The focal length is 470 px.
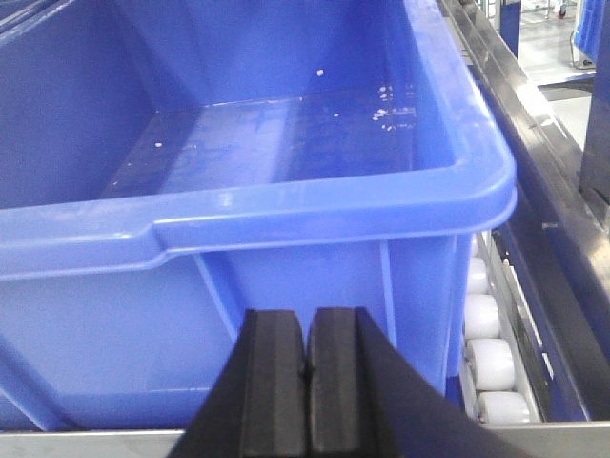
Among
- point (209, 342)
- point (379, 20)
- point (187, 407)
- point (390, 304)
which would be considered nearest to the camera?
point (390, 304)

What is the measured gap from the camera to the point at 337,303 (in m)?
0.190

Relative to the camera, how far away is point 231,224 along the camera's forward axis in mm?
152

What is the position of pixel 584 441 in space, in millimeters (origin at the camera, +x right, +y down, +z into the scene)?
(135, 109, 227)

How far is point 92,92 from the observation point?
50.3 centimetres

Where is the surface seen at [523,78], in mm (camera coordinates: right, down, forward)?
(244, -150, 527)

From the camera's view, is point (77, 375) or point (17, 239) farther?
point (77, 375)

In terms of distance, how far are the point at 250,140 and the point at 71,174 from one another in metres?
0.187

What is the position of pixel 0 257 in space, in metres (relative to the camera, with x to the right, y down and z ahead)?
(-0.103, 0.015, 0.161)

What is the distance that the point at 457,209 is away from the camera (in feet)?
0.466

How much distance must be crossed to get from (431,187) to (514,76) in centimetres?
45.8

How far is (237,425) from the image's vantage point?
0.075m

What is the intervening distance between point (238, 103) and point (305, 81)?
9.3 centimetres

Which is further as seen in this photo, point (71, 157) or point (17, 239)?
point (71, 157)

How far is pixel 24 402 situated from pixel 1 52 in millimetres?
285

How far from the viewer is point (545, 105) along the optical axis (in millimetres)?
476

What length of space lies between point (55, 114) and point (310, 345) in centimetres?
43.5

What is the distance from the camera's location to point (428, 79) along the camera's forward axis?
0.204m

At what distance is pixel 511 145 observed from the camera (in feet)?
1.455

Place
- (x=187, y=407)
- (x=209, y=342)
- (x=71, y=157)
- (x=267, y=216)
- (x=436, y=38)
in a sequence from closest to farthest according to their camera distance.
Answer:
(x=267, y=216) → (x=209, y=342) → (x=436, y=38) → (x=187, y=407) → (x=71, y=157)

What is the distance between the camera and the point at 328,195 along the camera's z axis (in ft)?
0.495

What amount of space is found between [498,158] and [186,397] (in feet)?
0.630
